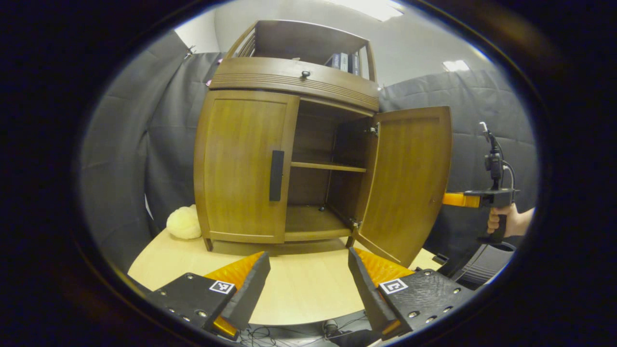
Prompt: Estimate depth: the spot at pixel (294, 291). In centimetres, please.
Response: The range from the camera to the spot at pixel (294, 291) is 34.8 cm.

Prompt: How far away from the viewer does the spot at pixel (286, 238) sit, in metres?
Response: The spot at pixel (286, 238) sits 0.537 m from the camera.

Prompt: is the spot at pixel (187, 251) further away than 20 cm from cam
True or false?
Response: true

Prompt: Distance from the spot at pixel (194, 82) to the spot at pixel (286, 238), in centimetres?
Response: Straight-line distance, the spot at pixel (286, 238) to the spot at pixel (194, 82): 124.5 cm.

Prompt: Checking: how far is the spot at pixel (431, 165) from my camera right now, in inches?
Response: Along the camera's viewing axis, the spot at pixel (431, 165) is 10.9 in out.

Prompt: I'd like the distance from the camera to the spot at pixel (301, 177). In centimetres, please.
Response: Measured from the camera, the spot at pixel (301, 177) is 87.2 cm away.

